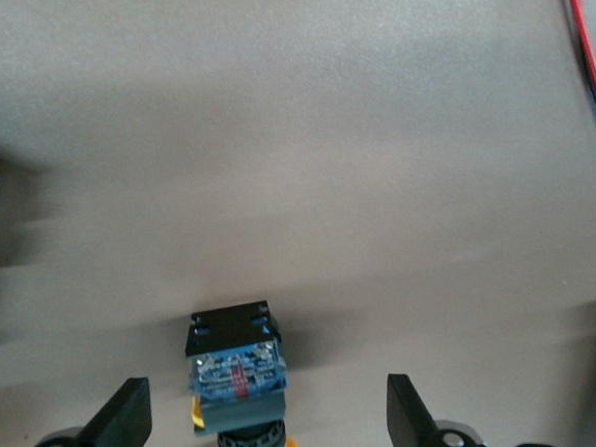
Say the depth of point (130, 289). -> Point (130, 289) sits about 6.2 inches away.
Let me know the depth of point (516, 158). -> I'd say 6.6 inches.
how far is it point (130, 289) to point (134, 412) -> About 1.8 inches, straight-line.
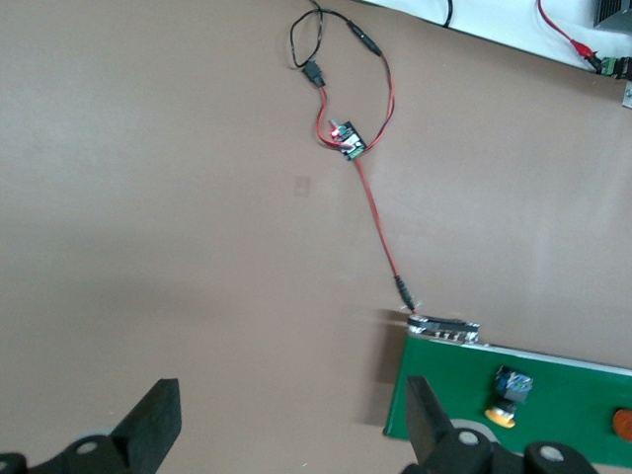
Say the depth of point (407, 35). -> Point (407, 35) sits about 22.5 inches away.
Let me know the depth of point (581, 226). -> I'd say 24.8 inches.
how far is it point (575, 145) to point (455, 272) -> About 11.2 inches, straight-line.
